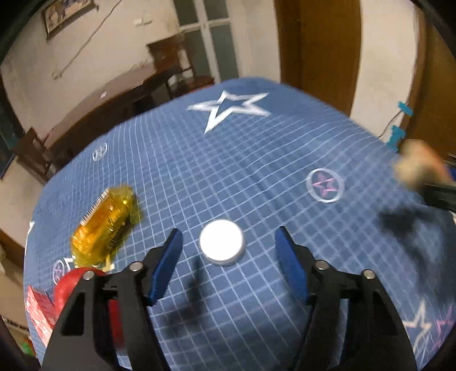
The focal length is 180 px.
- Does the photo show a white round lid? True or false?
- True.
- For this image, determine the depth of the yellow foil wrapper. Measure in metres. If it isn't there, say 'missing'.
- 0.145 metres.
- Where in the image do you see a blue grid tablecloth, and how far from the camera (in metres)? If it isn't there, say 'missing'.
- (x=256, y=159), 0.200 metres
